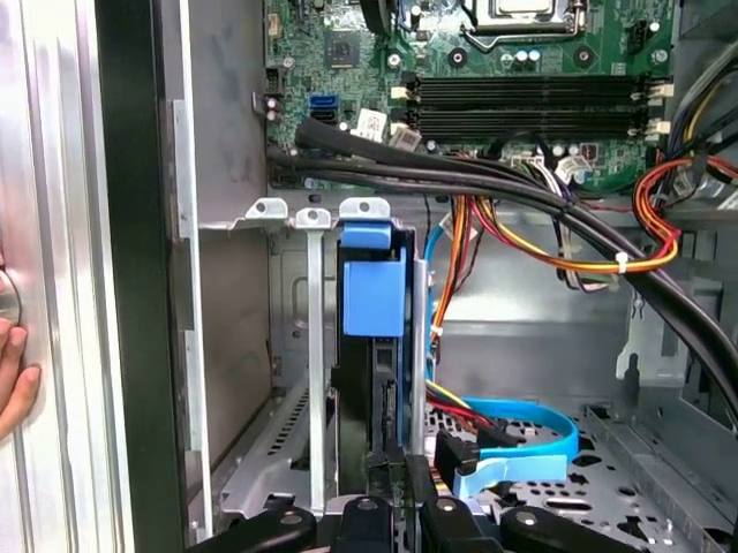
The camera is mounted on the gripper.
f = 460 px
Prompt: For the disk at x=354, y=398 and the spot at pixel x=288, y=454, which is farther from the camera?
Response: The spot at pixel x=288, y=454.

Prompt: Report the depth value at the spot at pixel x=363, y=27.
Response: About 0.281 metres.

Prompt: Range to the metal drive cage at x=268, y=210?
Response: About 0.160 metres.

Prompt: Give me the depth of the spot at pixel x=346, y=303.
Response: About 0.162 metres.

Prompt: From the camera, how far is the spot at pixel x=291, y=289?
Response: About 0.323 metres.

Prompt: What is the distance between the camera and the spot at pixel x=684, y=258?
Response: About 0.256 metres.

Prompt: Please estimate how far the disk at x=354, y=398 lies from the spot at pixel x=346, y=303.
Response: About 0.038 metres.

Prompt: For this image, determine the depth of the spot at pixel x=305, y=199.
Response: About 0.308 metres.

